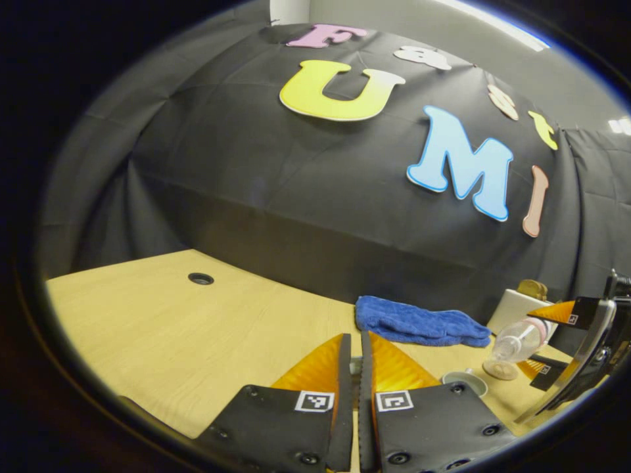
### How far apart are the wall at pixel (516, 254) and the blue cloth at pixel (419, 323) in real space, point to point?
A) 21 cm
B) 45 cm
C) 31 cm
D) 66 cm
B

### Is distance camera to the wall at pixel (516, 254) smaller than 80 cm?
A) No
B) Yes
B

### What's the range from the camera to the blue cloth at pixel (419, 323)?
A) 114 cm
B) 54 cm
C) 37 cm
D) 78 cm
C

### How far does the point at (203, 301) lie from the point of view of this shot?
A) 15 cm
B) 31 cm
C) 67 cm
B

